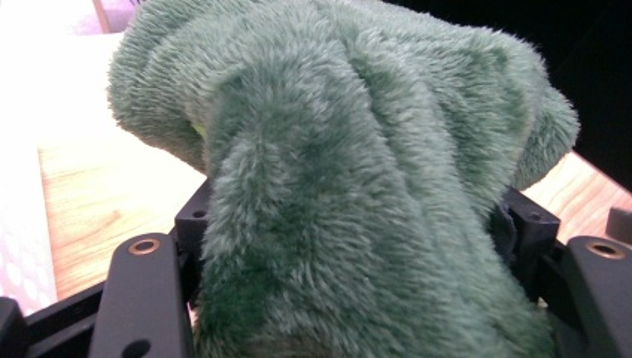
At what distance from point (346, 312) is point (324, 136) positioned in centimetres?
3.2

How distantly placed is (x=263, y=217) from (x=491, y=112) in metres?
0.052

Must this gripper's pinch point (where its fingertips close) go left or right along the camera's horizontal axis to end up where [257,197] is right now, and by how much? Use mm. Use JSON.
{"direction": "left", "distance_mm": 21}

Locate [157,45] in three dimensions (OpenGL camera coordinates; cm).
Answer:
(-4.0, 3.3, -8.1)

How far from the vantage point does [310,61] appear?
2.55 inches

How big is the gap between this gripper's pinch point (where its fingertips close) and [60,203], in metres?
0.208

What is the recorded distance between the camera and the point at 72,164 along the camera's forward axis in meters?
0.236

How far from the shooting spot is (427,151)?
2.41 inches

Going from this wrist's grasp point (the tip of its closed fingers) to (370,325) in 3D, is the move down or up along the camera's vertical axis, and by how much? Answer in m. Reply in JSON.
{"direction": "down", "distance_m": 0.018}

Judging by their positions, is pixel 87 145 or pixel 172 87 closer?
pixel 172 87

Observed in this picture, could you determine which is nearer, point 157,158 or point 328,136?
point 328,136

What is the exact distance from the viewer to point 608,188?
1.044ft

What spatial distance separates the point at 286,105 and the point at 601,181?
39.6cm

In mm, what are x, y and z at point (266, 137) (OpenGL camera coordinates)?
(-9, 8, -62)

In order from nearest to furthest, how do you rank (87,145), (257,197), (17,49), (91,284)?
(257,197) < (91,284) < (87,145) < (17,49)

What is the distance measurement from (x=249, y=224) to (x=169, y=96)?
0.042 meters

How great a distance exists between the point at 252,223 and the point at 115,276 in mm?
28

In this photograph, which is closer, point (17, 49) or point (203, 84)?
point (203, 84)

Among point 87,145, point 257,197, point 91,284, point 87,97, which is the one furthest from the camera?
point 87,97

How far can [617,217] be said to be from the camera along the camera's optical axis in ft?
0.741

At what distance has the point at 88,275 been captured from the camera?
18.7 centimetres

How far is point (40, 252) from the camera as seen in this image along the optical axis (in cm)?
18.7

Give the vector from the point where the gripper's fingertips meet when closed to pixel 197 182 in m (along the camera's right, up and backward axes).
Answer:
(-0.098, 0.003, -0.129)

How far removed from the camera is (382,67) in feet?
0.211

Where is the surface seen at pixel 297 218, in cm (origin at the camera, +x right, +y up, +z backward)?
(-0.3, -0.7, -6.0)

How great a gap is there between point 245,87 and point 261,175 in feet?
0.062

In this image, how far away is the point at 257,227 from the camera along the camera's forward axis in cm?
6.0
